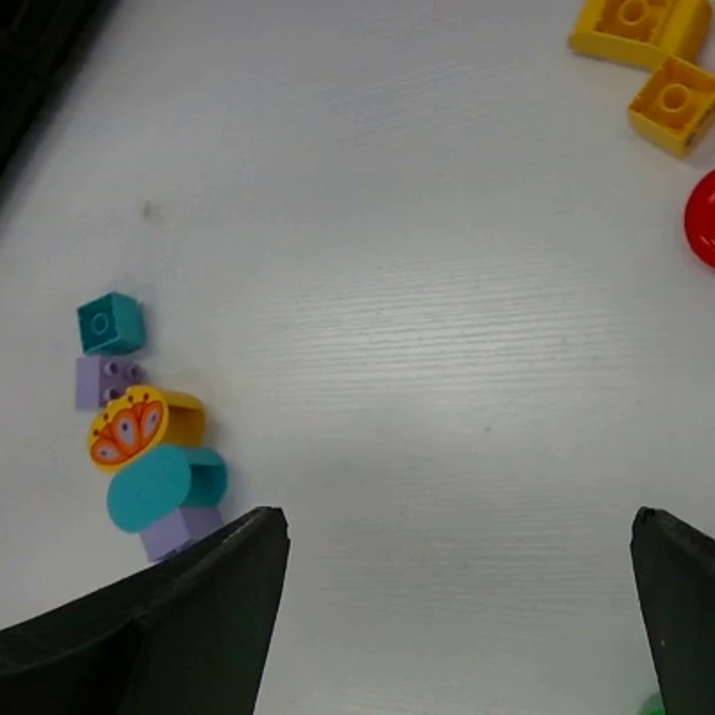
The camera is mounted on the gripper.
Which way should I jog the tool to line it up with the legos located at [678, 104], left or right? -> right
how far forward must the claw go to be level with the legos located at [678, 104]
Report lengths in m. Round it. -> 0.24 metres
